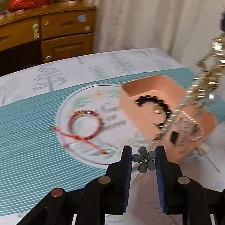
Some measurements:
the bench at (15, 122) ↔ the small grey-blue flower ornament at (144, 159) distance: 26.5 cm
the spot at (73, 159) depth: 23.3 cm
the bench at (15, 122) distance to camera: 26.8 cm
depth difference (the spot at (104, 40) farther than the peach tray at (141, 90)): 50.7 cm
